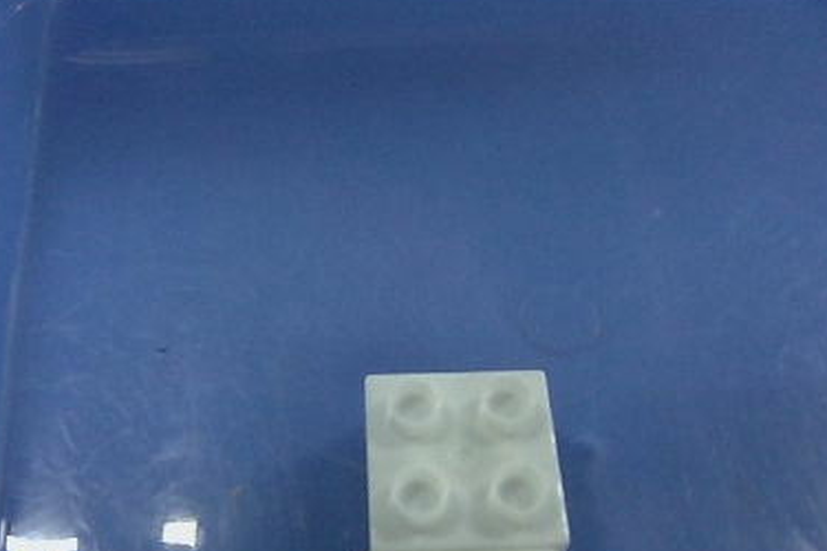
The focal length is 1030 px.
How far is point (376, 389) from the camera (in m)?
0.180
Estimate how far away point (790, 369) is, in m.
0.208
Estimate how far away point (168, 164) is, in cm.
23.4
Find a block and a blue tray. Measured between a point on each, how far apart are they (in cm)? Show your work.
Block: pixel (462, 444), depth ≈ 17.5 cm
Blue tray: pixel (691, 113), depth ≈ 24.9 cm
Difference in the image plane ≈ 9.1 cm
Depth difference = 24.9 - 17.5 = 7.4 cm
Total distance = √(difference in the image plane² + depth difference²) = √(9.1² + 7.4²) = 11.7 cm
